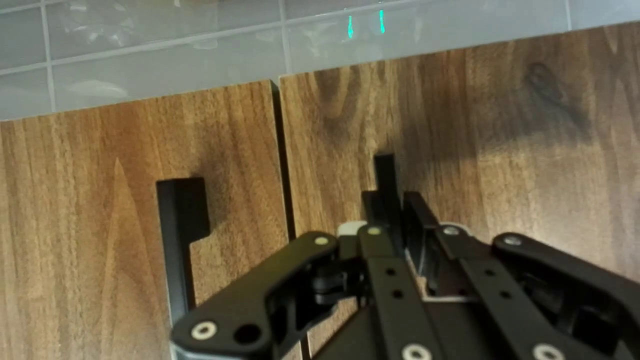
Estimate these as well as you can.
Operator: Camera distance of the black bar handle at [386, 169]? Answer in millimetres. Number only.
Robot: 167
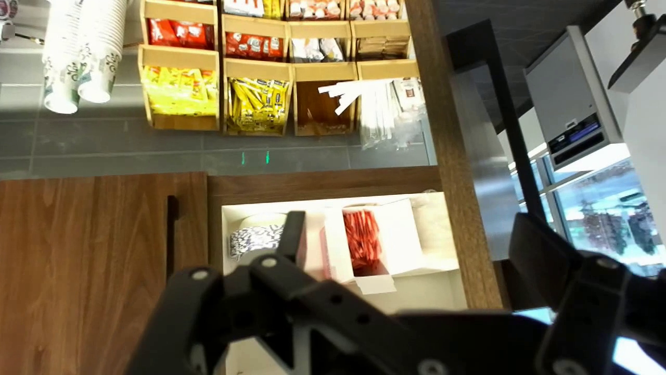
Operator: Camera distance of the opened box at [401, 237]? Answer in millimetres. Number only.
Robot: 719
